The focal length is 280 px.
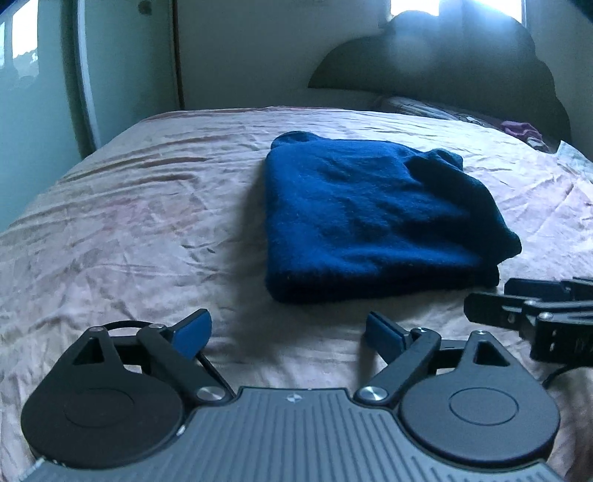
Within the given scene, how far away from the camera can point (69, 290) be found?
16.0 cm

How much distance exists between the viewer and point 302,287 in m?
0.15

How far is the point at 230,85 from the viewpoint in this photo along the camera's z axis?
125.6cm

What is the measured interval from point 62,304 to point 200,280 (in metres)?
0.12

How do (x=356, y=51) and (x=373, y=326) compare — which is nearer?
(x=373, y=326)

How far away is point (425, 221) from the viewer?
0.624ft

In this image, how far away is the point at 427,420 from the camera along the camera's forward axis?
0.158ft

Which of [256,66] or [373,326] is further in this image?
[256,66]

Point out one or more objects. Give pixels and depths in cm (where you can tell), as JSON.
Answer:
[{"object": "purple cloth", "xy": [523, 130]}, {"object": "pillow", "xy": [419, 106]}, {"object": "dark scalloped headboard", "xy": [445, 63], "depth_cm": 107.3}, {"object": "dark blue knitted garment", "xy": [371, 219], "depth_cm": 19.3}, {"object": "pink bedsheet", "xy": [130, 223], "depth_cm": 23.3}]

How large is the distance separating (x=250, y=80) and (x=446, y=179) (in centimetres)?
136.6

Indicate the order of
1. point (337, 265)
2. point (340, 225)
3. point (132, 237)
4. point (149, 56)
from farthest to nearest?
1. point (149, 56)
2. point (132, 237)
3. point (340, 225)
4. point (337, 265)

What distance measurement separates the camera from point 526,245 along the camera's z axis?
20.9 centimetres

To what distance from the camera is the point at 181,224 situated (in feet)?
0.76

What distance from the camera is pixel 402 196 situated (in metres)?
0.21

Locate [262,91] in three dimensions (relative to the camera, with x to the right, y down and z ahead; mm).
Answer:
(-161, -828, 1277)

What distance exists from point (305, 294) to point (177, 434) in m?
0.12

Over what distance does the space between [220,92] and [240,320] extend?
1.47 m

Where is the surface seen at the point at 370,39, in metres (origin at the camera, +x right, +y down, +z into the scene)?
(0.395, -1.067, 1.060)
